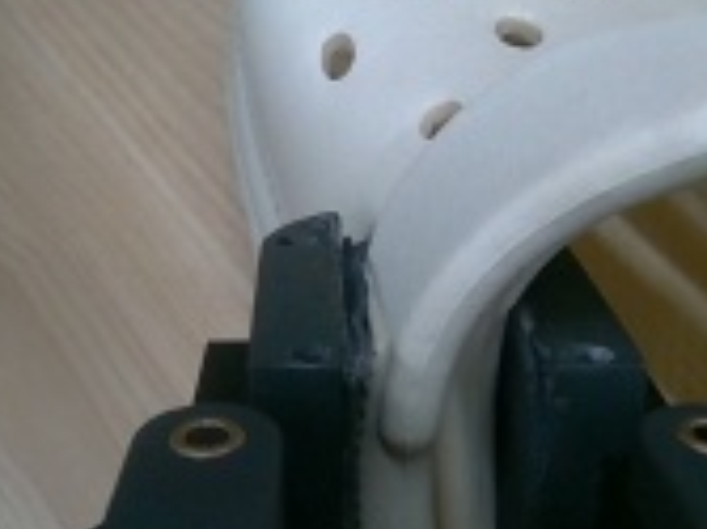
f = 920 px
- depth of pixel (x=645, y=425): 7.2 centimeters.
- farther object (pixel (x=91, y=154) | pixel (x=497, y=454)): Pixel (x=91, y=154).
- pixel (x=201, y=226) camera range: 21.9 centimeters.
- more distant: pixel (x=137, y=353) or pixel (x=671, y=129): Pixel (x=137, y=353).
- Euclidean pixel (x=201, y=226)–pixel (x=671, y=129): 15.8 centimeters.
